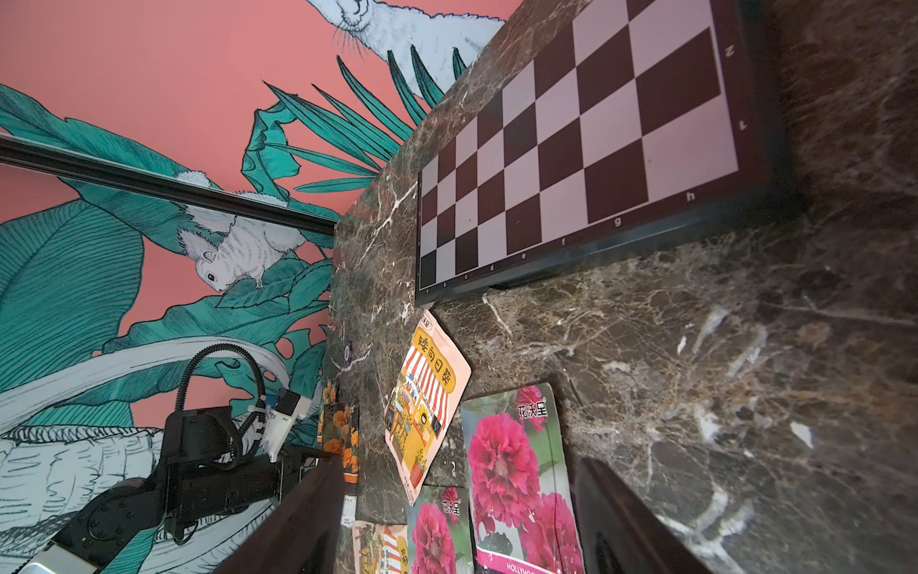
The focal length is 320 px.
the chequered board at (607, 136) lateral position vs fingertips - right by 8.1 centimetres
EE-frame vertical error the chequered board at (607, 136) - up by 8.2 centimetres
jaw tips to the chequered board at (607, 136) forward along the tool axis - 12.9 centimetres
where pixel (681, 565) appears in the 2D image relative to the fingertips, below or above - below
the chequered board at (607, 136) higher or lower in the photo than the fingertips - higher
